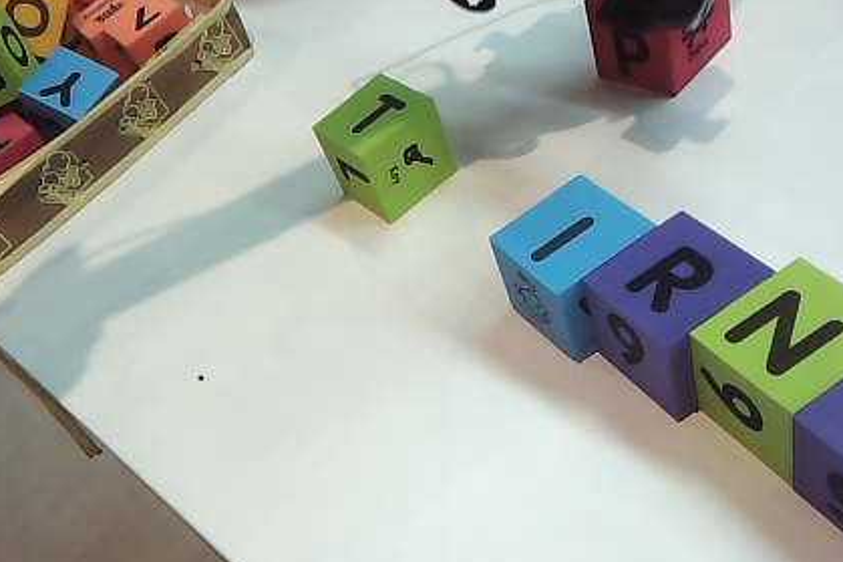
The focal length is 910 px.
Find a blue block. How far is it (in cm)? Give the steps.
Position in the image: (578, 228)
Opposite edges: (528, 318), (610, 194)
Apparent size = √((610 − 528)² + (318 − 194)²) = 149 px
Physical size ≈ 6.4 cm
Distance = focal length × physical size ÷ apparent size = 910 × 6.4 ÷ 149 = 39.1 cm
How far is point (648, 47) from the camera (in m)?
0.476
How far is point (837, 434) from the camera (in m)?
0.295
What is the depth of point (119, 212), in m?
0.628
